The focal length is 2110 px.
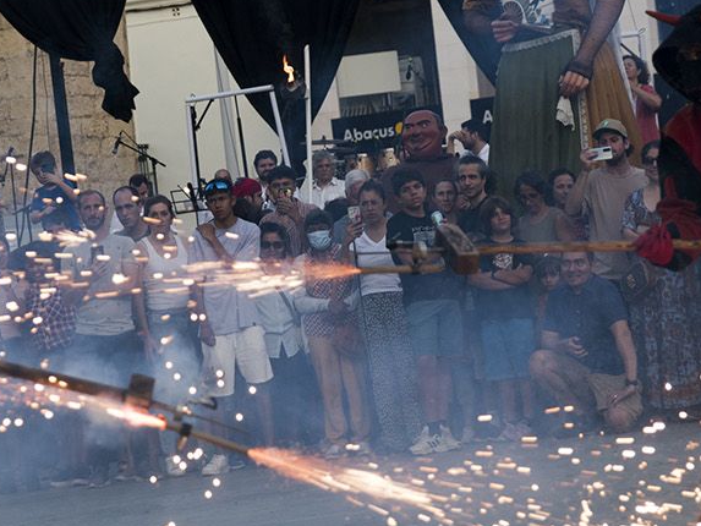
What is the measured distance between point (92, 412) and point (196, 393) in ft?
2.63

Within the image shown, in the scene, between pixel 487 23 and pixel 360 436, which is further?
pixel 487 23

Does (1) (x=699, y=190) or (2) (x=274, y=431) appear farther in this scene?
(2) (x=274, y=431)

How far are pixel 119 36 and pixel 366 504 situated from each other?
88.1 feet

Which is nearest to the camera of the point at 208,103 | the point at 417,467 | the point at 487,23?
the point at 417,467

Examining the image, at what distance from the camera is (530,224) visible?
13.2 m

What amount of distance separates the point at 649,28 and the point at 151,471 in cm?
1124

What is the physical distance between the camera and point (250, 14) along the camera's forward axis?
20616 millimetres

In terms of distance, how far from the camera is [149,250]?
1364cm

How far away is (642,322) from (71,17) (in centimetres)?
884

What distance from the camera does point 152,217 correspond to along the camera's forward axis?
45.4 ft

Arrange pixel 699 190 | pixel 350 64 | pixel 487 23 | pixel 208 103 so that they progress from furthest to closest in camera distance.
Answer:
1. pixel 350 64
2. pixel 208 103
3. pixel 487 23
4. pixel 699 190

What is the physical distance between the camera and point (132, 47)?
37425 mm

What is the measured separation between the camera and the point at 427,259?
7.90 meters

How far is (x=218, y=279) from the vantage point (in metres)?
13.5

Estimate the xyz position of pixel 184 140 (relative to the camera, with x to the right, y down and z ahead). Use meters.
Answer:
(-2.93, -2.17, 37.17)

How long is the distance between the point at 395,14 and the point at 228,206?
2436 centimetres

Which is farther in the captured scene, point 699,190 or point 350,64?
point 350,64

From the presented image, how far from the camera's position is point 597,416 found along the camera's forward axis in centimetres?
1316

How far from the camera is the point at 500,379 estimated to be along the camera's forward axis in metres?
13.1

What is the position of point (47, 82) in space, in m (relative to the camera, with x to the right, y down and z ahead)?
(-4.49, -2.67, 31.15)

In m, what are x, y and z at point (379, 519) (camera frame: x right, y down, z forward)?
(0.14, 1.19, 9.80)

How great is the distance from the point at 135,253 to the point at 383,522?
4.45 metres
